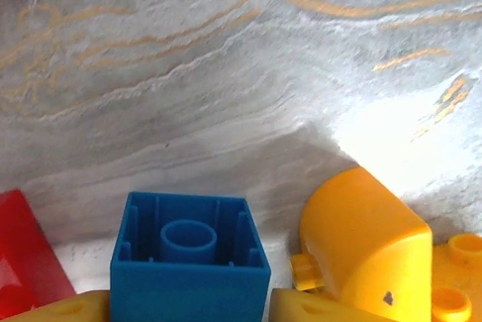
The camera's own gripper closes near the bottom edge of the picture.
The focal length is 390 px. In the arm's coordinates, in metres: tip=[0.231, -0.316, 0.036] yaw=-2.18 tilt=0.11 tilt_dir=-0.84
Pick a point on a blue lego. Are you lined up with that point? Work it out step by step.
Blue lego: at (188, 318)
Where the gripper would land: (191, 311)
Gap right in the image ~ -0.001 m
Gap up in the image ~ 0.008 m
Image right, in the arm's axes = (cos(yaw), sin(yaw)) = (cos(-2.18), sin(-2.18)) = (-0.572, -0.820)
Image up, in the arm's axes = (-sin(yaw), cos(yaw)) = (0.820, -0.572)
Move = gap right * image right + gap up * image up = -0.001 * (-0.572, -0.820) + 0.008 * (0.820, -0.572) = (0.007, -0.004) m
Target = tip + move = (0.231, -0.316) + (0.007, -0.004) = (0.238, -0.320) m
Distance to move = sqrt(0.007**2 + (-0.004)**2) = 0.008 m
Lined up (within 0.02 m)? 0.008 < 0.02, so yes
